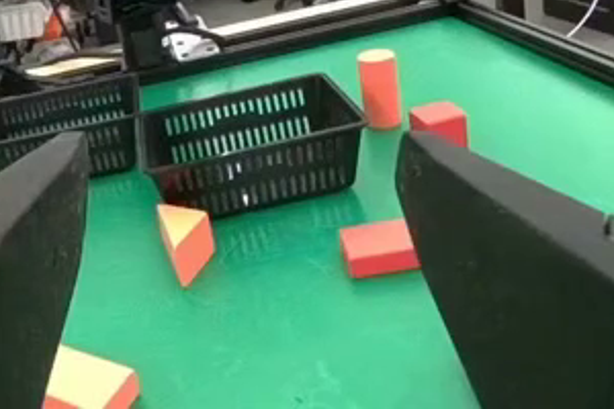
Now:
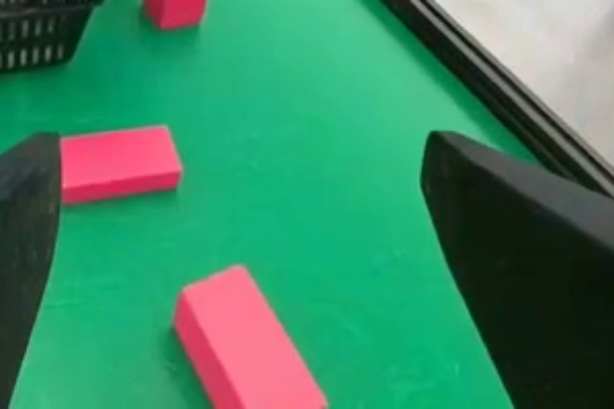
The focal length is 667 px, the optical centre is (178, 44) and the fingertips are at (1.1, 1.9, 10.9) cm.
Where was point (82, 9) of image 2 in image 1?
[350, 130]
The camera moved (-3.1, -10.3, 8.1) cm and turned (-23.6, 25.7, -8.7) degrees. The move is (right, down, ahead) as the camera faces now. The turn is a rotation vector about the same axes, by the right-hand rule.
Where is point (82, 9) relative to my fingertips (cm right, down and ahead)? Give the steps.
Match in image 1: (350, 130)
Lens distortion: small
With the camera's turn undone = (350, 130) rotated by (23.6, -25.7, 8.7) degrees = (49, -151)
Shift in y = -151 - 9 = -160 px
Pixels from centre = -151 - 44 = -195 px
Depth = (focal length * move down - pixels from centre * move ahead) / shift = (667 * (-10.3) - (-195) * 8.1) / (-160) = (-6870.1 - (-1579.5)) / (-160) = -5290.6 / (-160) = 33.1 cm
Right of the camera = (x - centre x) * depth / focal length = (82 - 178) * 33.1 / 667 = -4.8 cm
Down from the camera = (y - centre y) * depth / focal length = (9 - 44) * 33.1 / 667 = -1.7 cm
From the fingertips = (right, down, depth) - fingertips = (-4.8, -1.7, 33.1) - (1.1, 1.9, 10.9) = (-5.9, -3.6, 22.2) cm
Would the fingertips close on that exact spot? no
